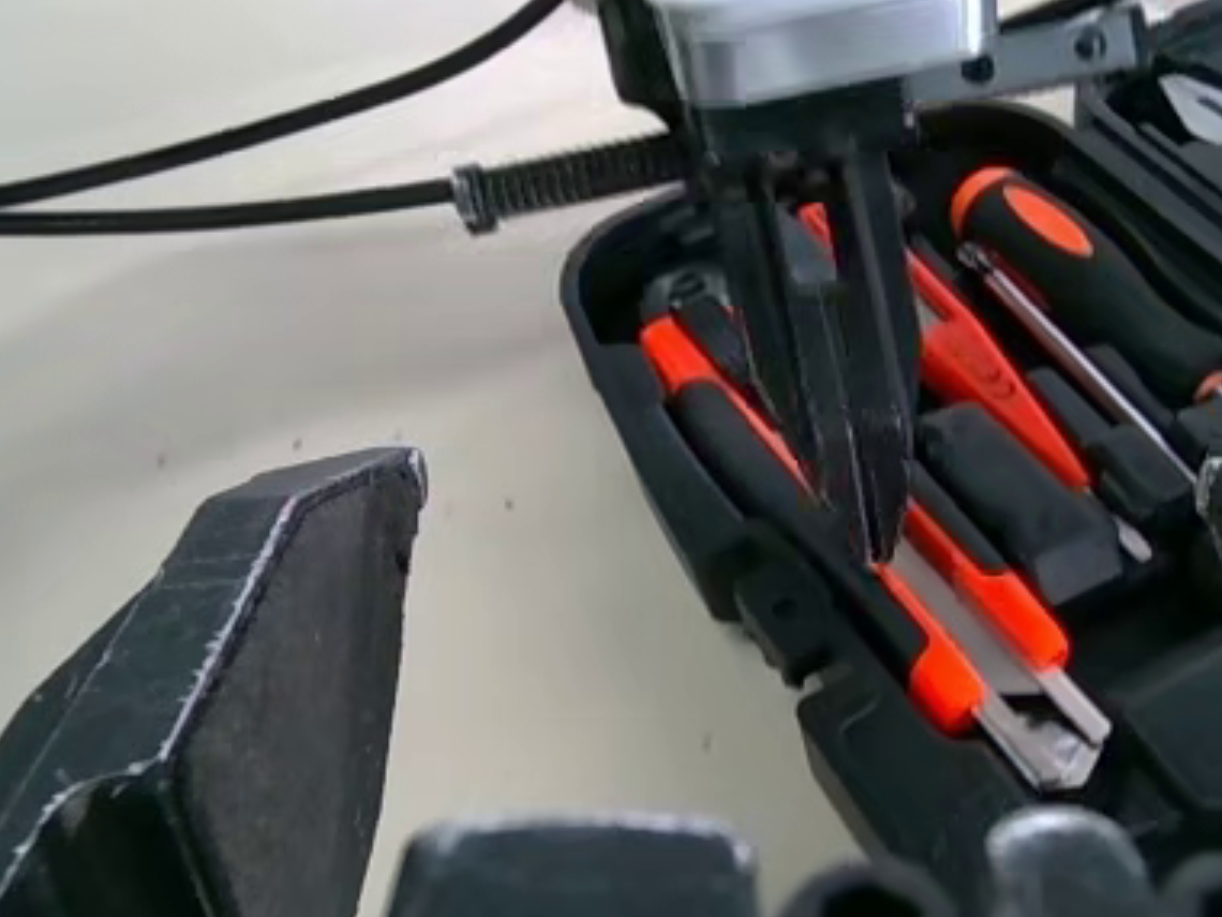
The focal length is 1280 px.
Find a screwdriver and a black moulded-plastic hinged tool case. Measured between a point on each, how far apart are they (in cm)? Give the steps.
Screwdriver: pixel (1049, 249), depth ≈ 29.6 cm
Black moulded-plastic hinged tool case: pixel (1191, 780), depth ≈ 21.1 cm
Difference in the image plane ≈ 10.2 cm
Depth difference = 29.6 − 21.1 = 8.5 cm
Straight-line distance = √(difference in the image plane² + depth difference²) = √(10.2² + 8.5²) = 13.3 cm
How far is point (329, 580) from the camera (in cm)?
8.1
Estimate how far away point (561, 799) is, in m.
0.237
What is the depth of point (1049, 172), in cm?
32.4
